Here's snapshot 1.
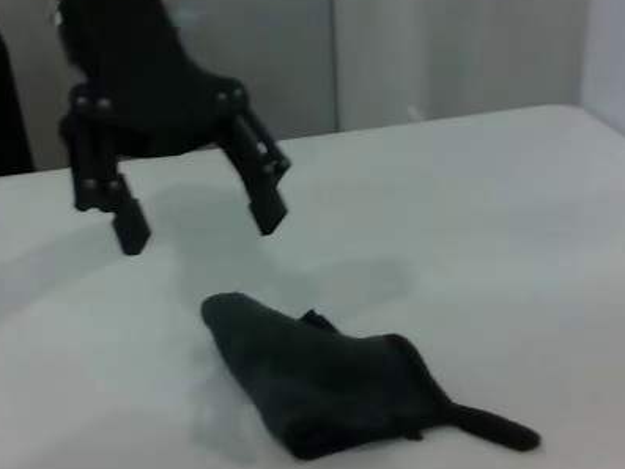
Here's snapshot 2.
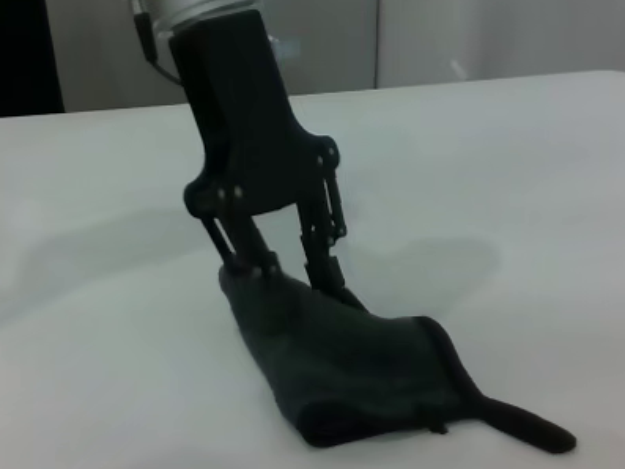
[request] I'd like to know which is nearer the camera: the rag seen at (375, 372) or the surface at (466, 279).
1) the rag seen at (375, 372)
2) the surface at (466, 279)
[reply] 1
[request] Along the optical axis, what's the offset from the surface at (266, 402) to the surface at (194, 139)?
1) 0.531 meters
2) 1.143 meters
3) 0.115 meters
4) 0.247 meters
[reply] 4
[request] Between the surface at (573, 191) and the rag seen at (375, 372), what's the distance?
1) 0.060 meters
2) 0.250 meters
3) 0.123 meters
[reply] 2
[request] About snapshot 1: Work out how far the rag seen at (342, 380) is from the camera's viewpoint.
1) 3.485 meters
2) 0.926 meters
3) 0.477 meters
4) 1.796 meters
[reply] 3
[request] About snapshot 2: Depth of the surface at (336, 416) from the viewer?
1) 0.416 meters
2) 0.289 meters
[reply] 1
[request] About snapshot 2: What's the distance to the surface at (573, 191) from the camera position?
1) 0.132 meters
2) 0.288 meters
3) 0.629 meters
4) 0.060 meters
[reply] 3
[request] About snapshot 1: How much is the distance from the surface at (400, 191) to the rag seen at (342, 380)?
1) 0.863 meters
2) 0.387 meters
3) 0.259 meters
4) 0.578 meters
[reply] 3
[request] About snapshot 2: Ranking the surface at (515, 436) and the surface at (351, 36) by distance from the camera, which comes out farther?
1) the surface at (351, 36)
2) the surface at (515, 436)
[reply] 1
